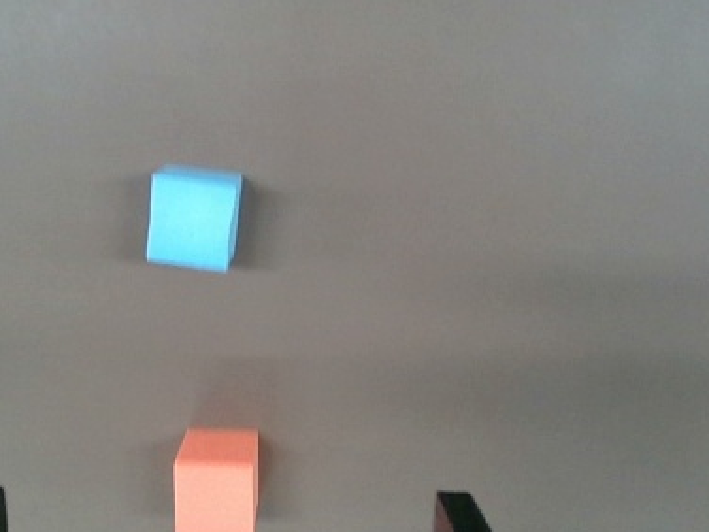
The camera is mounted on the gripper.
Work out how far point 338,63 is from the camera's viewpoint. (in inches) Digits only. 21.3
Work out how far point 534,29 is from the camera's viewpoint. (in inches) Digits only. 21.5
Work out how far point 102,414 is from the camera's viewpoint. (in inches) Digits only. 23.4
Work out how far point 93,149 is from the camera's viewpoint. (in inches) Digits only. 21.4
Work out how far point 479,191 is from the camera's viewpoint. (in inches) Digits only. 22.5
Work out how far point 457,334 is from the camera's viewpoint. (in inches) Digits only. 23.5
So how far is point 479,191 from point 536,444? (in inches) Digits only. 8.6
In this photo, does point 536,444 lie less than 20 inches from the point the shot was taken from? no
